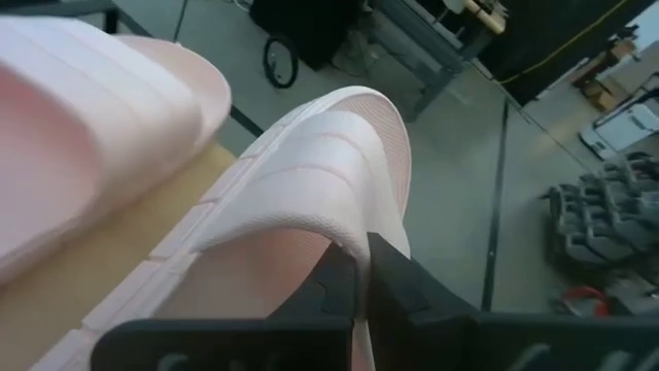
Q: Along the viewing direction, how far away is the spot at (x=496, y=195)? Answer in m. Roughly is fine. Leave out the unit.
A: 2.40
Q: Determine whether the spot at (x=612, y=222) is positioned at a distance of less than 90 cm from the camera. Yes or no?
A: No.
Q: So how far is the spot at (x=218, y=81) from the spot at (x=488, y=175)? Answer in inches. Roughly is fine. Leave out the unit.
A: 103
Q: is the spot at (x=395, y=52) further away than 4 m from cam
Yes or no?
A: No.
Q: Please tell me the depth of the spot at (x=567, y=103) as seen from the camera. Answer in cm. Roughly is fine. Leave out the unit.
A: 430
